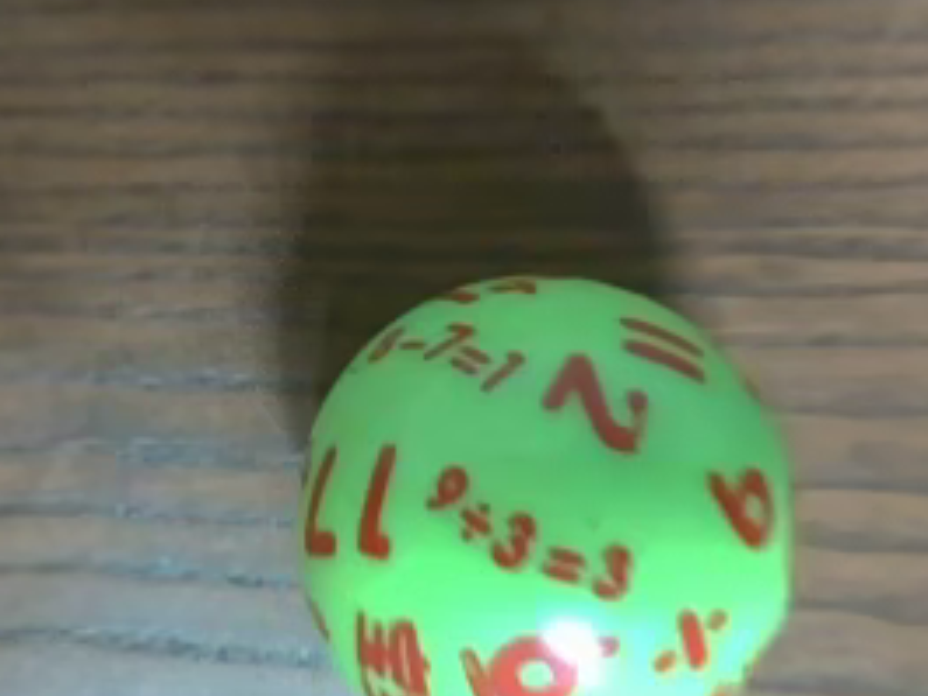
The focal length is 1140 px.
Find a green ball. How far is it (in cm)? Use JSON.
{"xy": [548, 484], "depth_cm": 12.5}
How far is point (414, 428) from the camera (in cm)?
13.3
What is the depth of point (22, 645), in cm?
18.9
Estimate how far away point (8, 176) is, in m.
0.181
